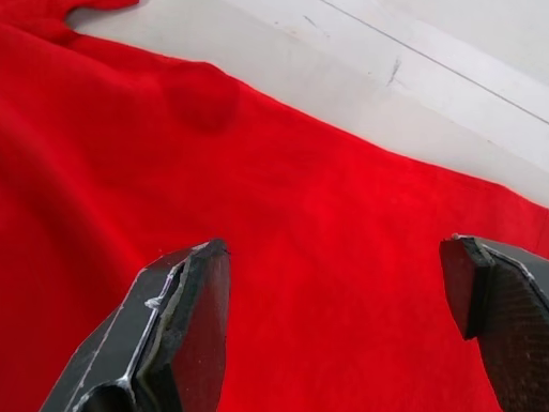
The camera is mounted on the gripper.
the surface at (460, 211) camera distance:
18.3cm
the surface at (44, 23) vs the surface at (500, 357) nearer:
the surface at (500, 357)
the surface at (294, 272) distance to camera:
16.6cm
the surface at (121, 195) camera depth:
17.0cm
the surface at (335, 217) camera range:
17.7cm
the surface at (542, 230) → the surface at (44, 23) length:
24.8cm
